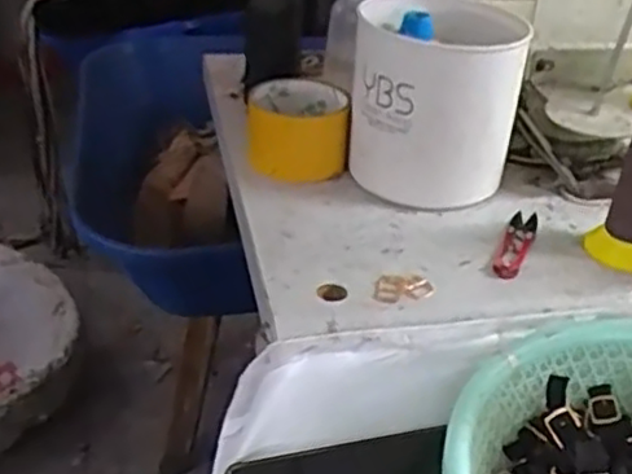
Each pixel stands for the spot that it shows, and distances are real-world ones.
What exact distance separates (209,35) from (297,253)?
89.40 inches

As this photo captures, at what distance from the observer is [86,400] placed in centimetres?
193.4

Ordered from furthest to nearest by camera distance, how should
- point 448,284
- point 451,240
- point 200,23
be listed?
point 200,23 > point 451,240 > point 448,284

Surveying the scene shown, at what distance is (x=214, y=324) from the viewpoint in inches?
74.46

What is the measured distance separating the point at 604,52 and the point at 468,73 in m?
0.190

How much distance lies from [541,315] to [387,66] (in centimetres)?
21.9

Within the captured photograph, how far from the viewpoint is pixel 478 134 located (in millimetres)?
626

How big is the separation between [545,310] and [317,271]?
0.531 ft

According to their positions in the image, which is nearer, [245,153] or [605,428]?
[605,428]

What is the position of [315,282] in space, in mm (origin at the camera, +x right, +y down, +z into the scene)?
(0, 32, 559)

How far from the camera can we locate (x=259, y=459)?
0.497 meters

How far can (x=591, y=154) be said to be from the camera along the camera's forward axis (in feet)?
2.404

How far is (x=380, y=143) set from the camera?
0.659m

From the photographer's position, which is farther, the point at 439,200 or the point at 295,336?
the point at 439,200

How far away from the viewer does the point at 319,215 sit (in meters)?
0.665

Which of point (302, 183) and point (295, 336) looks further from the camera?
point (302, 183)

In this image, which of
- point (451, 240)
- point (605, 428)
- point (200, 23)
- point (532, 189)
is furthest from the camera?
point (200, 23)

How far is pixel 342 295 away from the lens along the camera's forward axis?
1.794ft

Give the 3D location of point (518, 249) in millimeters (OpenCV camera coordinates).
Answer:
(153, 9, 596)

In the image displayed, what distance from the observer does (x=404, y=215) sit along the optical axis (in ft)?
2.138

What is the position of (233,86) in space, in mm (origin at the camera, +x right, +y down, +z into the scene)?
(-93, -172, 975)

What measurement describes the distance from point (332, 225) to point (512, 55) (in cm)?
18.5

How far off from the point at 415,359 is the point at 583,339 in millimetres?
113
